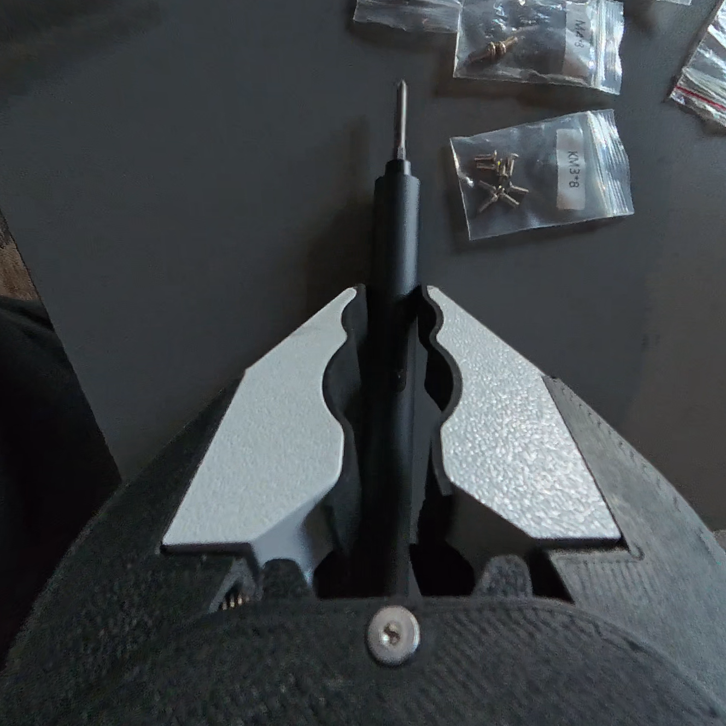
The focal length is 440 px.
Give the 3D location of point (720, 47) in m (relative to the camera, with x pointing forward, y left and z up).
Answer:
(0.148, -0.138, 0.123)

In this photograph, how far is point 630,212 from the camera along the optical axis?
0.148 metres

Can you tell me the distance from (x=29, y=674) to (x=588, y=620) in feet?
0.212

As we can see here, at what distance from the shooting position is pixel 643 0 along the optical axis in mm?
153

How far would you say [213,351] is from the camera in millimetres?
158

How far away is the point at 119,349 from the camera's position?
161mm

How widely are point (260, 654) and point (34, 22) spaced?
231 mm

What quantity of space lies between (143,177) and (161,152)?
11 millimetres

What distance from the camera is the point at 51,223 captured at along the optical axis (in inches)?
6.47

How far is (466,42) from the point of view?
156 mm

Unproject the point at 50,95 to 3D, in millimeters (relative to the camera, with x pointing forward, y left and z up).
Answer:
(167, 116, 102)

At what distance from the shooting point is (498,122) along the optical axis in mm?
155

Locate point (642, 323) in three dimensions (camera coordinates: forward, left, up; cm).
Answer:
(14.7, -10.0, 1.5)

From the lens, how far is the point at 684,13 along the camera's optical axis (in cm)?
15.2

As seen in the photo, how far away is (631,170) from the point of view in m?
0.150

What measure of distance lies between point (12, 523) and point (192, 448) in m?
0.157

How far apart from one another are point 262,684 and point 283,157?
15.7 cm
